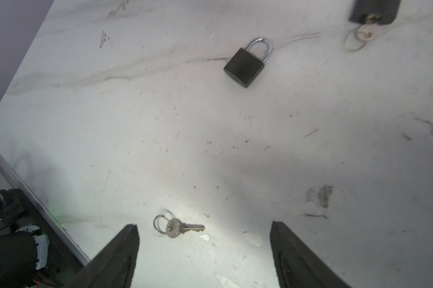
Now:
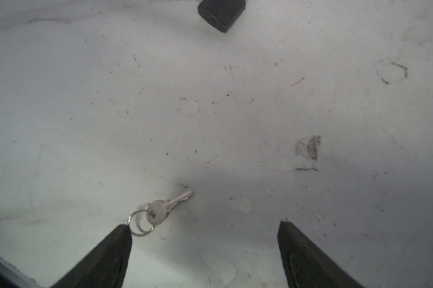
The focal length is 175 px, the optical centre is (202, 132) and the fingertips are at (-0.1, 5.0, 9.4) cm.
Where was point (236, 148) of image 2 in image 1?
[251, 188]
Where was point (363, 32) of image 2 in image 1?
[382, 86]
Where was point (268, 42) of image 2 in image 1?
[284, 96]
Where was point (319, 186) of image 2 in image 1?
[328, 233]
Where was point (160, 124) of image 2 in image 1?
[190, 161]
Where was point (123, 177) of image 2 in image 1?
[161, 202]
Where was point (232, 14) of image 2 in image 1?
[251, 74]
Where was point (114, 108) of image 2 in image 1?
[158, 146]
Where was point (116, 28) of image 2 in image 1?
[162, 84]
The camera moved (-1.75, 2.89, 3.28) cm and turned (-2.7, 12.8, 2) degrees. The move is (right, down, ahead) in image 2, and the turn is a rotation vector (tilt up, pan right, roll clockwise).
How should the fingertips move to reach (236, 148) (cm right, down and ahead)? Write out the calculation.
Same point in image 1: (251, 188)
Lens distortion: small, but non-square pixels can throw off triangulation
Estimated depth ≈ 14.2 cm
Right of the camera = (x - centre x) * depth / focal length = (236 - 202) * 14.2 / 175 = 2.8 cm
Down from the camera = (y - centre y) * depth / focal length = (148 - 132) * 14.2 / 175 = 1.3 cm
Offset = (right, down, depth) - fingertips = (2.8, 1.3, 14.2) - (-0.1, 5.0, 9.4) = (2.9, -3.7, 4.8) cm
Between the fingers? no
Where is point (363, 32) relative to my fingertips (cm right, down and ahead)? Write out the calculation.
Same point in image 1: (382, 86)
Lens distortion: small
With the camera's turn undone = (382, 86) rotated by (2.7, -12.8, -2) degrees = (316, 81)
Parallax in y = 81 - 32 = 49 px
Pixels from centre = 81 - 132 = -51 px
Depth = (focal length * move down - pixels from centre * move ahead) / parallax = (175 * 2.89 - (-51) * 3.28) / 49 = (505.75 - (-167.28)) / 49 = 673.03 / 49 = 13.7 cm
Right of the camera ≈ 12.6 cm
Down from the camera ≈ -7.3 cm
Offset = (right, down, depth) - fingertips = (12.6, -7.3, 13.7) - (-0.1, 5.0, 9.4) = (12.7, -12.3, 4.3) cm
Between the fingers? no
